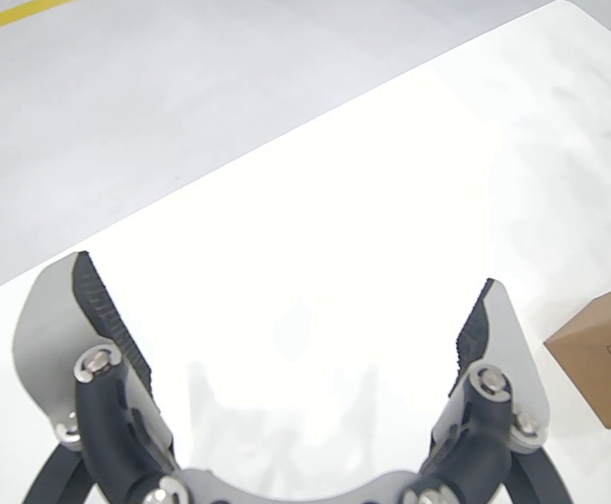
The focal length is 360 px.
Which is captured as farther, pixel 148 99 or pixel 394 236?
pixel 148 99

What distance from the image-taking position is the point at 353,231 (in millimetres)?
302

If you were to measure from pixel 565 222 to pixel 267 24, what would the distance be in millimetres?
1465

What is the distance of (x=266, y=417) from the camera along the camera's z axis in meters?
0.222

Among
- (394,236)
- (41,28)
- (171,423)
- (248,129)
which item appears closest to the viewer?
(171,423)

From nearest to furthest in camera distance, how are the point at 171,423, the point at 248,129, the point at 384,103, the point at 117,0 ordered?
the point at 171,423 → the point at 384,103 → the point at 248,129 → the point at 117,0

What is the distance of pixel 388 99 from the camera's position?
1.273 feet

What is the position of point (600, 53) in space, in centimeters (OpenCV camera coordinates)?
(43.6, -29.4, 51.6)

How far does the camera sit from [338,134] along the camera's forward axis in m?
0.352

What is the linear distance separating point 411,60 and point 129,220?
1514mm

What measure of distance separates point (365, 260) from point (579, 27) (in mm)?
575

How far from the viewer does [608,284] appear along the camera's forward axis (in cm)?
32.7

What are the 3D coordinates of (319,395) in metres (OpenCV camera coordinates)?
(0.009, 0.096, 0.235)

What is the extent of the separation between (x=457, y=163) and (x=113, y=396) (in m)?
0.367

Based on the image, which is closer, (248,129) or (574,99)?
(574,99)

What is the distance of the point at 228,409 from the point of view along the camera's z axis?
220mm

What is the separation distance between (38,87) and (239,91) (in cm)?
65.7

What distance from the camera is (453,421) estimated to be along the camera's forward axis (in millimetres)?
82

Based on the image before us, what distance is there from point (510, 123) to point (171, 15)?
1.470 meters

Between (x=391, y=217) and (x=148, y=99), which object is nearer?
(x=391, y=217)

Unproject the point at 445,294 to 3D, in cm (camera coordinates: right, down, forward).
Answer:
(11.4, 3.5, 29.1)

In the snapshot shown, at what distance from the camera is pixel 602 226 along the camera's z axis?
1.181ft

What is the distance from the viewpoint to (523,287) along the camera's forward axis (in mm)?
309
